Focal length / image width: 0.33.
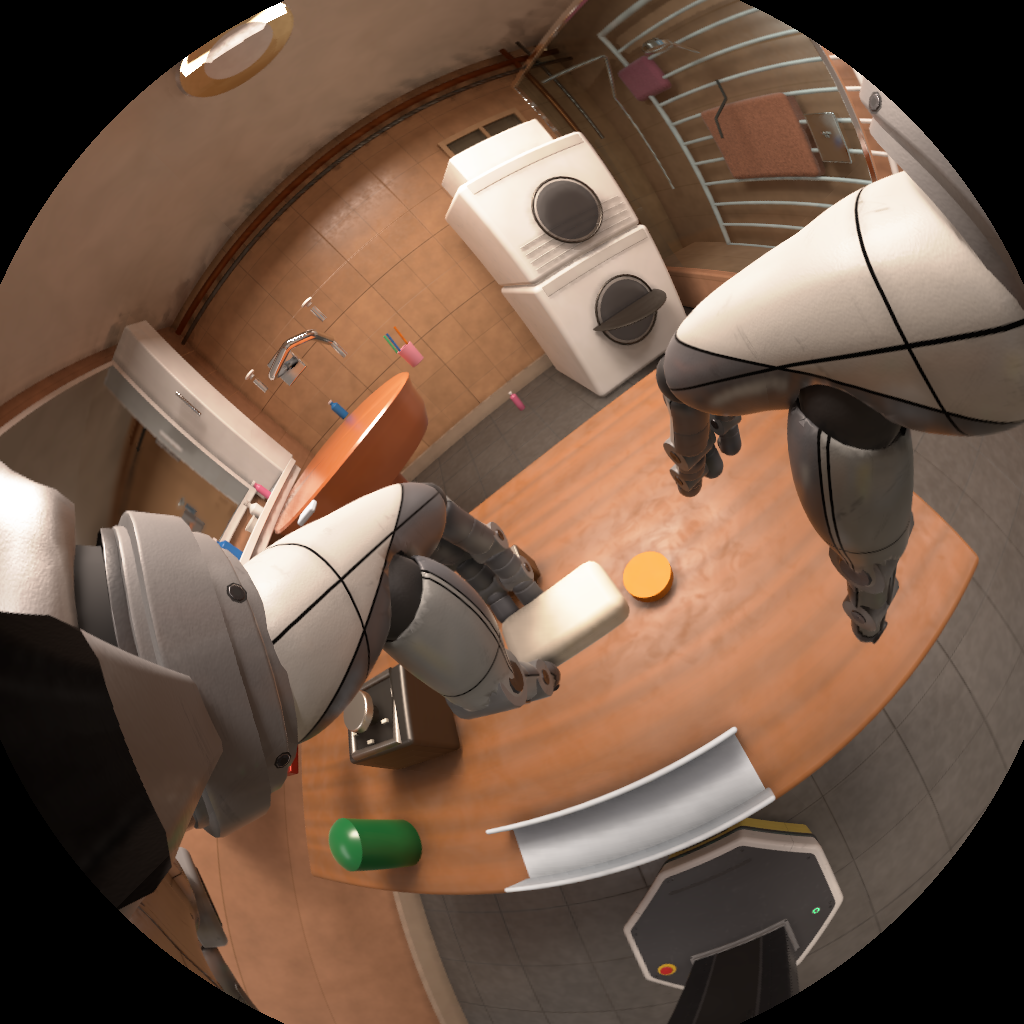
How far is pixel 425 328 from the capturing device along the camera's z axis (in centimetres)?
233.1

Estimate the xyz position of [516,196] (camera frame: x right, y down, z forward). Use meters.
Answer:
(0.023, -1.599, 1.181)

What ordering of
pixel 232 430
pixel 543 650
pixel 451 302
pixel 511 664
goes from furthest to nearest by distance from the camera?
pixel 451 302, pixel 232 430, pixel 543 650, pixel 511 664

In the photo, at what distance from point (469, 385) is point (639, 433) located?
242.7 centimetres

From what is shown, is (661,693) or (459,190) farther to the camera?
(459,190)

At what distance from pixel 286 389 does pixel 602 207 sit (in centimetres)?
264.4

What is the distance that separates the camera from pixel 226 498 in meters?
1.457

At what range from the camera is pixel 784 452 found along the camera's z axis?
36.8 cm

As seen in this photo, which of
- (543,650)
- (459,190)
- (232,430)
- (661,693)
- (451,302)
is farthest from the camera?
(451,302)

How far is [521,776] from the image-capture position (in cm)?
33.9

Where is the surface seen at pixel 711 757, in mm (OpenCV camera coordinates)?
(205, 252, 239)

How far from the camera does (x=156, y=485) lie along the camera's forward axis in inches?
40.03

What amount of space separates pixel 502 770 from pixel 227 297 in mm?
3263

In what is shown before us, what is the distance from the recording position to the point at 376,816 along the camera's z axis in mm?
391

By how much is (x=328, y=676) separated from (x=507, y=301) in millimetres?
2888

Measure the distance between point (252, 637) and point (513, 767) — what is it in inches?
17.51

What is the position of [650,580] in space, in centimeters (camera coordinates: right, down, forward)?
(17.1, 8.5, 38.8)

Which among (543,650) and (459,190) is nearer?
(543,650)

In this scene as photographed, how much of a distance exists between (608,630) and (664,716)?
0.242 metres

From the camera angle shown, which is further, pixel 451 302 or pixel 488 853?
pixel 451 302

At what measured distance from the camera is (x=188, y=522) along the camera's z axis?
1138 mm

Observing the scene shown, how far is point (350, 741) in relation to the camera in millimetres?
391

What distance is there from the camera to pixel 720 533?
0.378 metres
